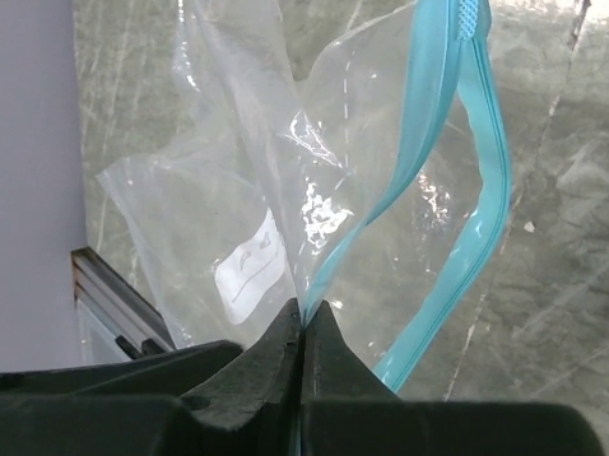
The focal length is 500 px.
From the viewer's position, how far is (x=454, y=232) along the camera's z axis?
266 mm

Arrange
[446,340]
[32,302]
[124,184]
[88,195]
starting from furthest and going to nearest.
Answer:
[32,302] → [88,195] → [124,184] → [446,340]

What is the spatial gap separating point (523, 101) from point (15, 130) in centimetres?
54.9

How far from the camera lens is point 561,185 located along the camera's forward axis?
22.1 cm

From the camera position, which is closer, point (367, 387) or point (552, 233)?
point (367, 387)

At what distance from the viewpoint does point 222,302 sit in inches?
17.72

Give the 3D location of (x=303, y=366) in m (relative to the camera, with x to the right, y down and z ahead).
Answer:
(0.000, 0.026, 0.095)

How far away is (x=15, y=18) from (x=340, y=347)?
1.905 ft

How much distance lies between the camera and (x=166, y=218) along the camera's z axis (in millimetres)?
492

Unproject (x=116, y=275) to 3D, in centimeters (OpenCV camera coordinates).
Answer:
(-22.9, 5.9, 61.8)

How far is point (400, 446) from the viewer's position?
0.101 feet

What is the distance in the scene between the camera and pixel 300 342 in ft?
0.351

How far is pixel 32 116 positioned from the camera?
1.900ft

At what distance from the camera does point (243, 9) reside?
0.344 metres

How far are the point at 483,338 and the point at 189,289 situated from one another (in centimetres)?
30.6

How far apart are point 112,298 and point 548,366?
520 millimetres

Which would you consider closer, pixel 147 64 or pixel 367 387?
pixel 367 387

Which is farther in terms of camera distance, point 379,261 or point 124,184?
point 124,184

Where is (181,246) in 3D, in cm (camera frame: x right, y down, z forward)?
(-11.7, 1.8, 48.2)

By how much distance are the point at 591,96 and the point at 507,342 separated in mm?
126

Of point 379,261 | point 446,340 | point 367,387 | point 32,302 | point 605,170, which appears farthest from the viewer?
point 32,302

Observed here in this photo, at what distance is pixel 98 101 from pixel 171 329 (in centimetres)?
25.2

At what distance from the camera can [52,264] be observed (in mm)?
667
